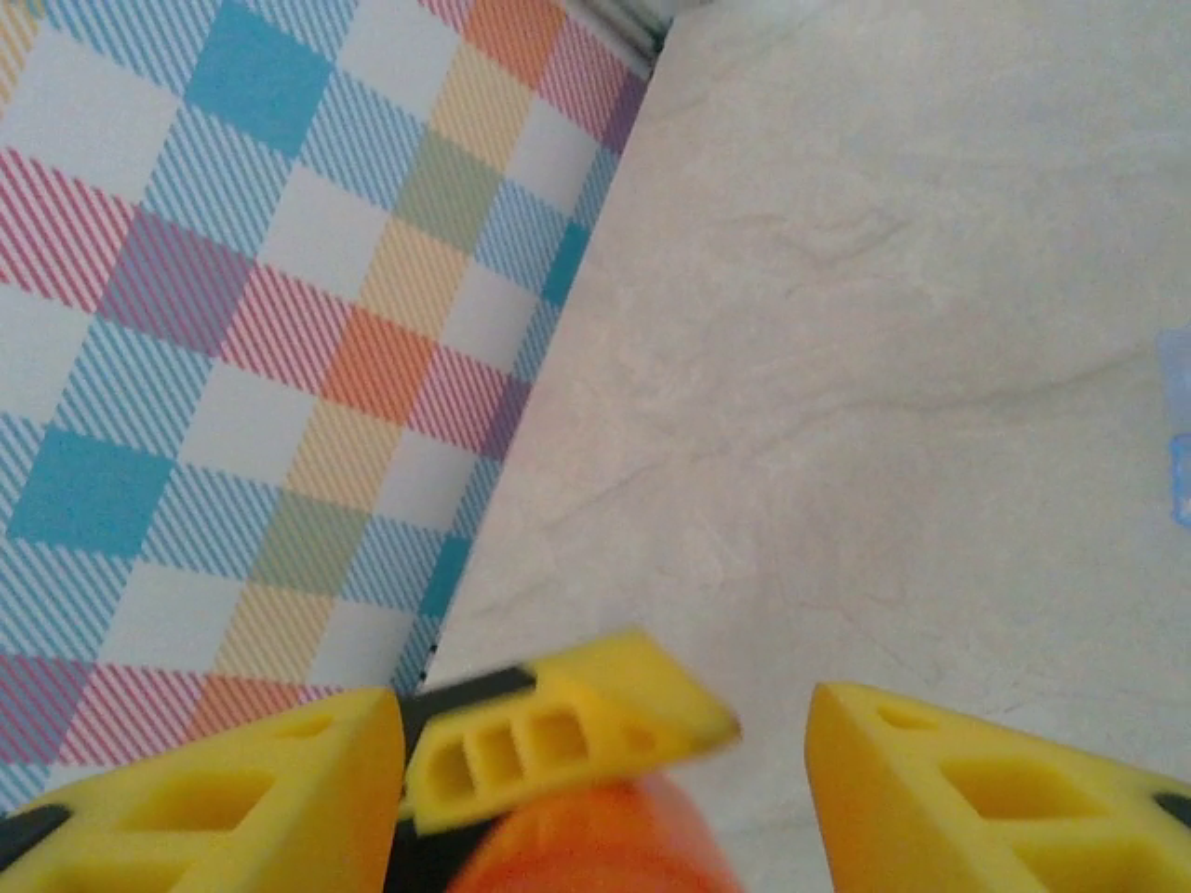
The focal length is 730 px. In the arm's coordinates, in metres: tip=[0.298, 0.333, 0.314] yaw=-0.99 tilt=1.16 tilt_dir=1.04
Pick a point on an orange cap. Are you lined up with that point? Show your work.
Orange cap: pixel (635, 836)
Going straight down, the gripper lands at: (1158, 806)
Offset right in the image ≈ -0.023 m
Offset up in the image ≈ -0.012 m
Image right, in the arm's axes = (cos(yaw), sin(yaw)) = (cos(-0.99), sin(-0.99)) = (0.549, -0.836)
Image up, in the arm's axes = (-sin(yaw), cos(yaw)) = (0.836, 0.549)
Move = offset right · image right + offset up · image up = -0.023 · (0.549, -0.836) + (-0.012) · (0.836, 0.549) = (-0.023, 0.013) m
Target = tip + move = (0.298, 0.333) + (-0.023, 0.013) = (0.275, 0.346) m
Length of the move = √((-0.023)² + 0.013²) = 0.026 m
Lined up (within 0.02 m)? 0.026 ≥ 0.02, so no
